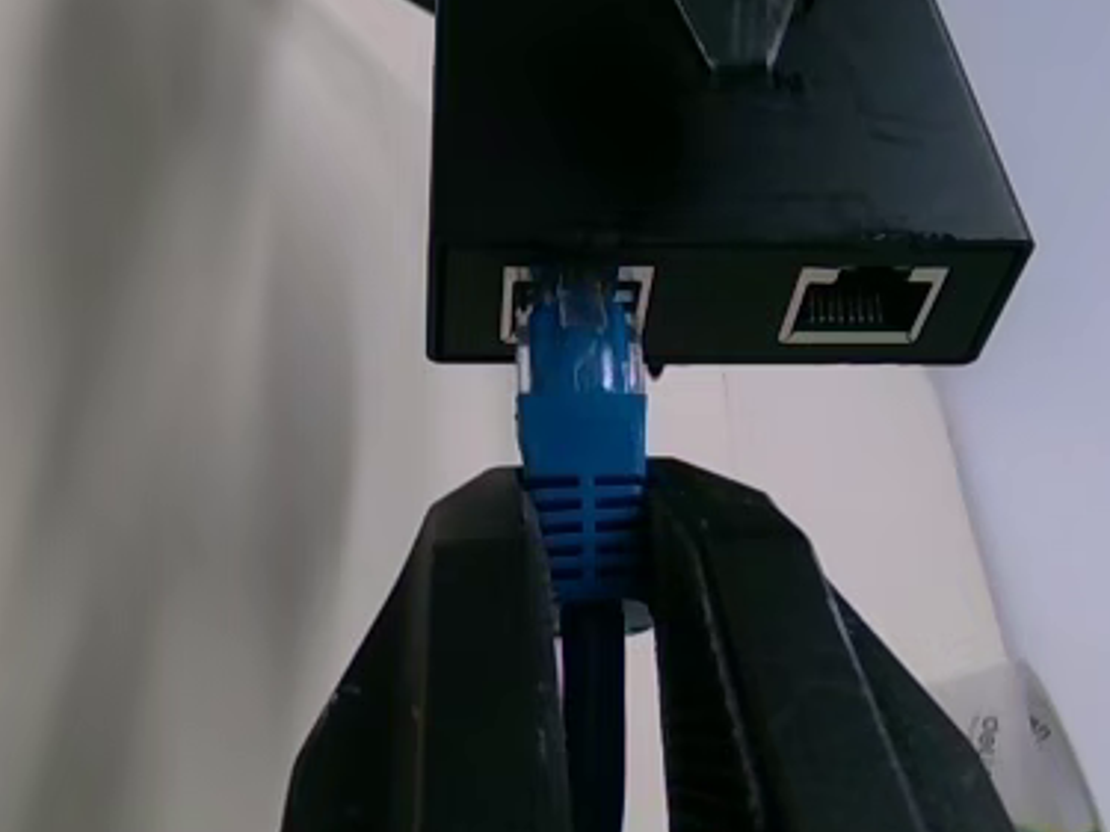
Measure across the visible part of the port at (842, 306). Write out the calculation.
Real span ≈ 1.3 cm
Opposite edges: (788, 306), (933, 306)
Span in the image = 933 − 788 = 145 px
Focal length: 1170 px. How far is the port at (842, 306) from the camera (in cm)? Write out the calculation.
Depth = focal length × real span / span in the image = 1170 × 1.3 / 145 = 10.5 cm
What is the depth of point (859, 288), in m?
0.108
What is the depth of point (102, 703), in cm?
16.0
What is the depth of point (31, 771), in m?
0.147
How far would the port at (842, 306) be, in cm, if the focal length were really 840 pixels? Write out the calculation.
Depth = focal length × real span / span in the image = 840 × 1.3 / 145 = 7.5 cm
